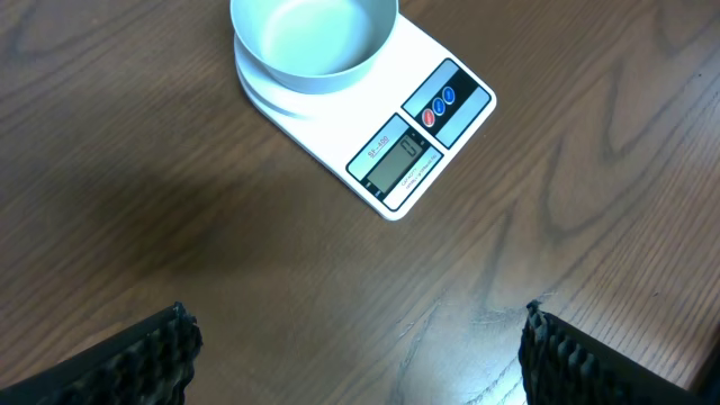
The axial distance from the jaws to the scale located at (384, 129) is 23.3 cm.
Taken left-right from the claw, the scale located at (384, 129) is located 1.8 cm to the right.
